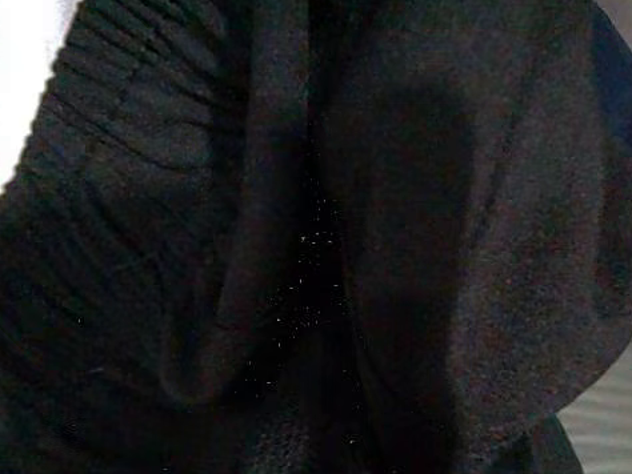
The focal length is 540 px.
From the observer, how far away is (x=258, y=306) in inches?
2.91

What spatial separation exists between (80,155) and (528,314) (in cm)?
6.9

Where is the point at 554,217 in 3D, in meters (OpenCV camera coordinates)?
(0.030, -0.002, 0.067)

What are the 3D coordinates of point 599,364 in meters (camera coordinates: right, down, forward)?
(0.039, 0.018, 0.072)

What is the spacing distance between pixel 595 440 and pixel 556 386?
1.474 feet

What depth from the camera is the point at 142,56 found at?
0.086m

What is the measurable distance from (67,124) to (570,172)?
0.240 ft

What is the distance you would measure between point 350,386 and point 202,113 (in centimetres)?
4.4

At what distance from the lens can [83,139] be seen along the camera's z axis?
0.280 ft

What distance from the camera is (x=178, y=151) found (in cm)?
8.1

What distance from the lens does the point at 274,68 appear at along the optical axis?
0.252 feet

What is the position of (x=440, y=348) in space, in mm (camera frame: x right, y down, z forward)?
(15, 13, 64)

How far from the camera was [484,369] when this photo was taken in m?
0.065

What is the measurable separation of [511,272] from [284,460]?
0.121ft

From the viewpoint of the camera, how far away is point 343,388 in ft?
0.234

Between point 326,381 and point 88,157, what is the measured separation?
50 mm

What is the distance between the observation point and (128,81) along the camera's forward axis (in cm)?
8.3

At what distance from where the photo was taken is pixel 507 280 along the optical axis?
0.215 ft
